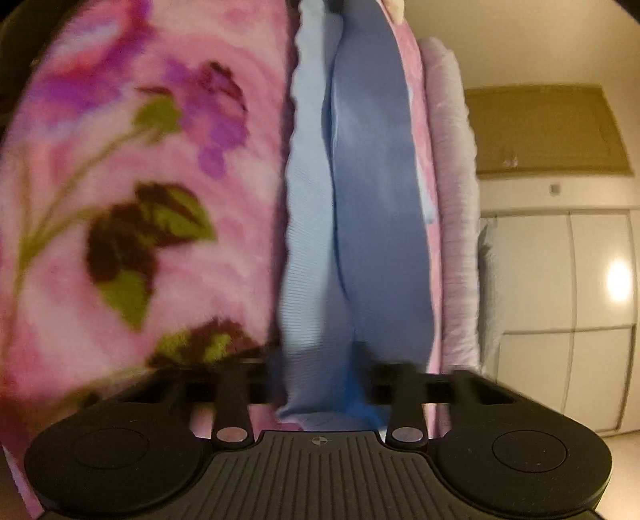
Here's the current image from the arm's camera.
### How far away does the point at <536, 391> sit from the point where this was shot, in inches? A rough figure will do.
65 in

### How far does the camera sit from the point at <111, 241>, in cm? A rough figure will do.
8 cm

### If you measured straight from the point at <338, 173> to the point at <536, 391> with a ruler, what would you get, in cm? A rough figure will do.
236 cm

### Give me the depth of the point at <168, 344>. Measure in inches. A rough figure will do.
4 in

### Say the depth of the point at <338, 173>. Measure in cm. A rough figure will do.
18 cm

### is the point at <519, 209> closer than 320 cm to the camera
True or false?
True

